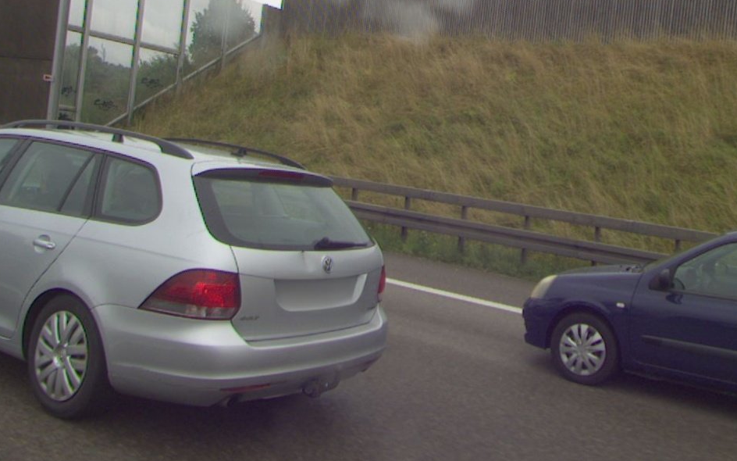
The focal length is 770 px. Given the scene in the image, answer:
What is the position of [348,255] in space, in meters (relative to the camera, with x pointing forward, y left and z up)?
(3.29, 0.08, -0.10)

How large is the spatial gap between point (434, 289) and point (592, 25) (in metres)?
23.8

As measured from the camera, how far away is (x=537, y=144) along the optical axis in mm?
20128

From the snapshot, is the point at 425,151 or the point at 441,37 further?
the point at 441,37

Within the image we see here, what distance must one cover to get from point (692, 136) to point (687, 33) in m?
6.06

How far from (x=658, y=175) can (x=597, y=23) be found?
359 inches

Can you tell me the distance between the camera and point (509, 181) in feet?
63.1

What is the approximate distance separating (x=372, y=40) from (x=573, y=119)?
10.5m

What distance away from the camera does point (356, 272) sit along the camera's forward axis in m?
3.31

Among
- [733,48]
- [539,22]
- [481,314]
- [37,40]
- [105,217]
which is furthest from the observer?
[539,22]

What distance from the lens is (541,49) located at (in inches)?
965

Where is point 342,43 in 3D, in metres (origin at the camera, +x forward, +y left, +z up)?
(29.54, 0.96, 6.95)

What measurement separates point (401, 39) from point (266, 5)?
25.1 ft

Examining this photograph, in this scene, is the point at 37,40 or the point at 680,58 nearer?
the point at 680,58

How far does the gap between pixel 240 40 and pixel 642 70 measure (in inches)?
731

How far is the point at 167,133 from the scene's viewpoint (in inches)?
1038

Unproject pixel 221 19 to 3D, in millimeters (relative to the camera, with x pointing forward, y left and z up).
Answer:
(38621, 7226, 10111)

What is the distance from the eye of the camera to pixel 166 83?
31.0 meters

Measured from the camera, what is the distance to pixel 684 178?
17.3m

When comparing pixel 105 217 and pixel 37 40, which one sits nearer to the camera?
pixel 105 217

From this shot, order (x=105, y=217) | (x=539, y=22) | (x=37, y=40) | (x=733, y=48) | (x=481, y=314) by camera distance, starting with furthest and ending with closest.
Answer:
1. (x=539, y=22)
2. (x=37, y=40)
3. (x=733, y=48)
4. (x=481, y=314)
5. (x=105, y=217)

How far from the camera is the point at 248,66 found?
3026cm

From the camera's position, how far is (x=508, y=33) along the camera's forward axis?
88.5 feet
